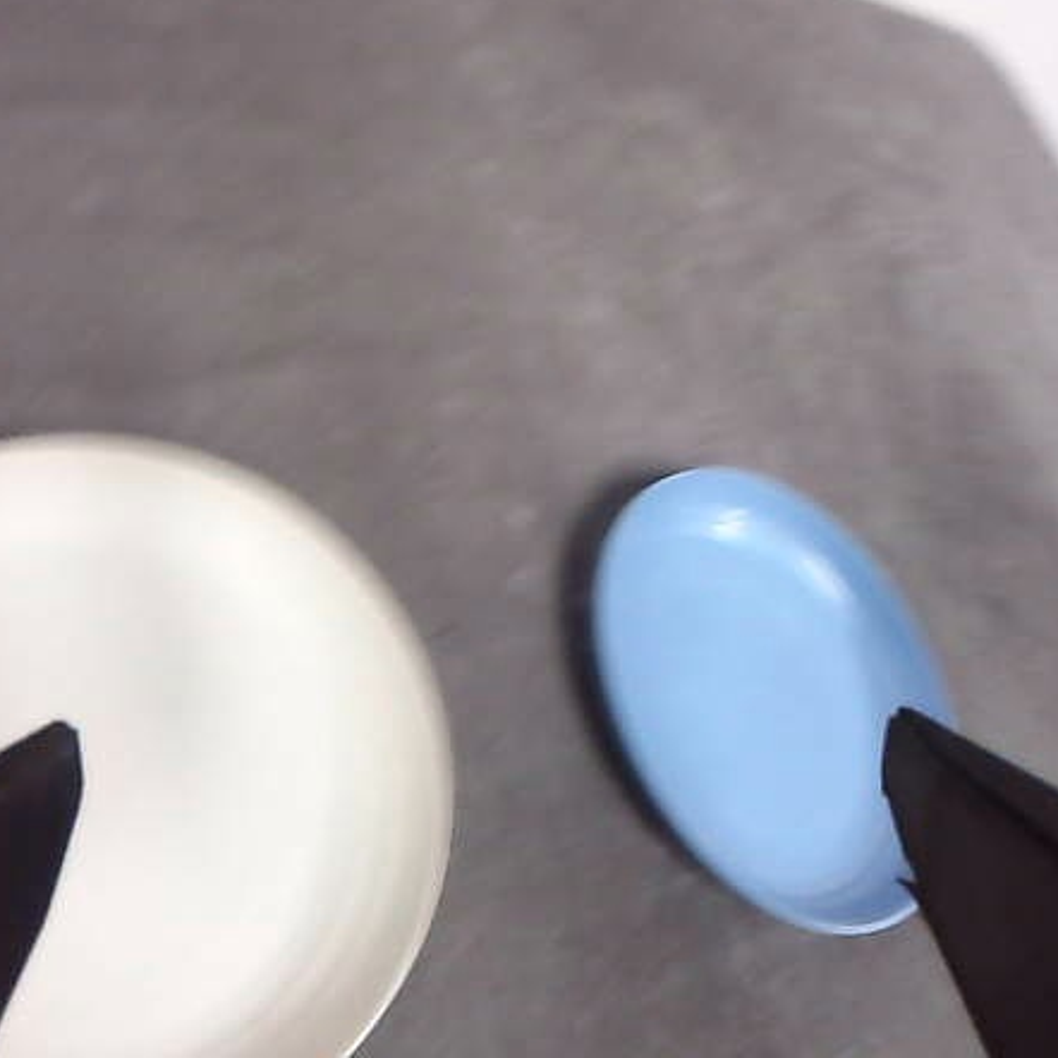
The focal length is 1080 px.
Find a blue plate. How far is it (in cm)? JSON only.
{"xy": [757, 688], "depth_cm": 47.6}
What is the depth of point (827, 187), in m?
0.750
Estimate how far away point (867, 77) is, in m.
0.876
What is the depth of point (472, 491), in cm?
44.9
